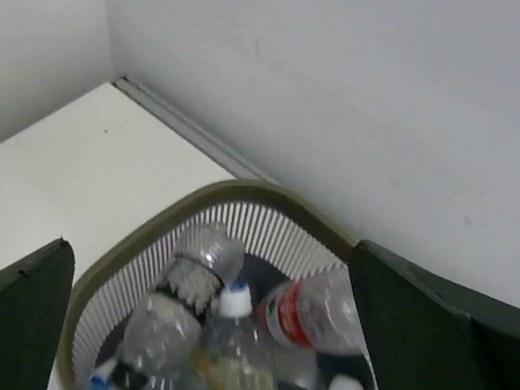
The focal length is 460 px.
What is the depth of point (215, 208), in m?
0.44
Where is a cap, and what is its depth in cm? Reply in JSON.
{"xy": [236, 301], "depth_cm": 41.5}
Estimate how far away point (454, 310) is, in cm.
8.6
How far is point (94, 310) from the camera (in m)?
0.37
